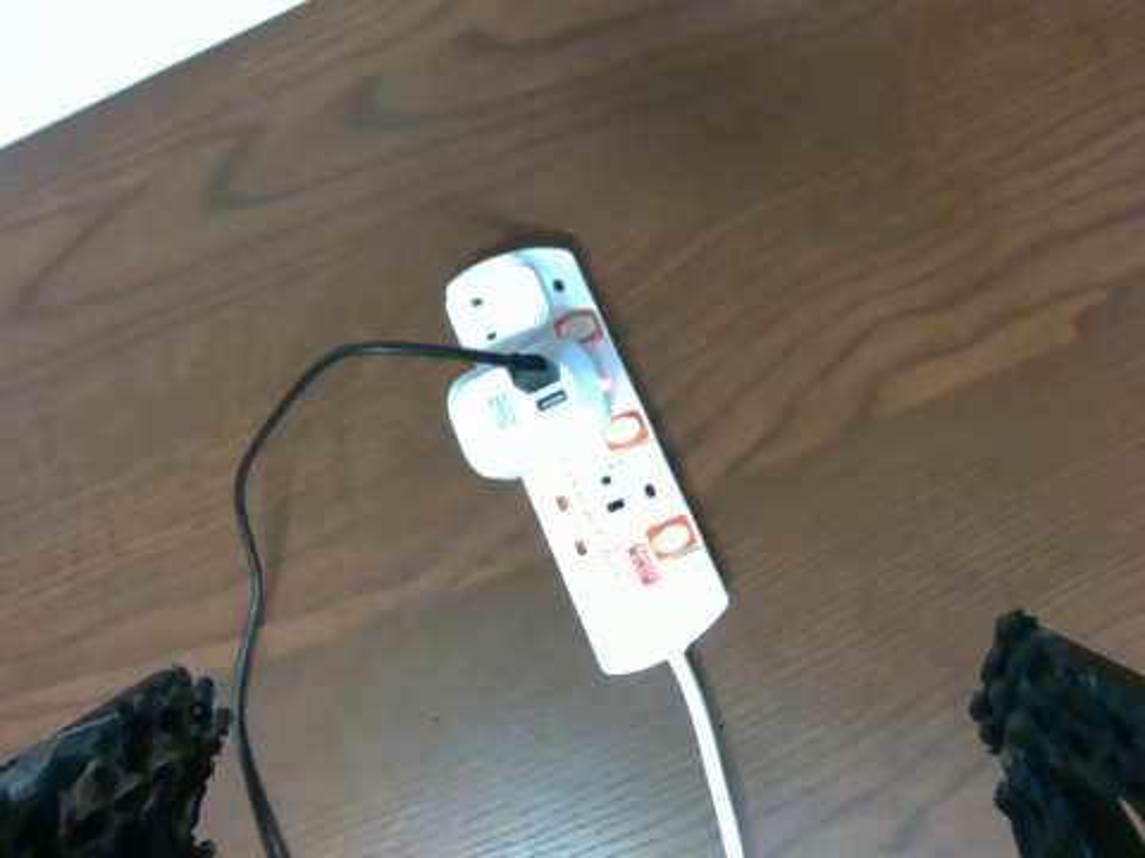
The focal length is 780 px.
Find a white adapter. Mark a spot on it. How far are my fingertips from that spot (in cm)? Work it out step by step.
Where the fingertips would meet: pixel (563, 709), depth ~ 9.5 cm
White adapter: pixel (554, 430), depth ~ 33.4 cm
Ahead = object depth - fingertip depth = 33.4 - 9.5 = 23.9 cm
Right of the fingertips ~ -0.4 cm
Down from the fingertips ~ -3.3 cm
Total distance = sqrt(ahead**2 + right**2 + down**2) = sqrt(23.9**2 + (-0.4)**2 + (-3.3)**2) = 24.1 cm
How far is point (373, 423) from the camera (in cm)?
40.8
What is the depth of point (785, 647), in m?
0.362
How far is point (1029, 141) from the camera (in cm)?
38.2
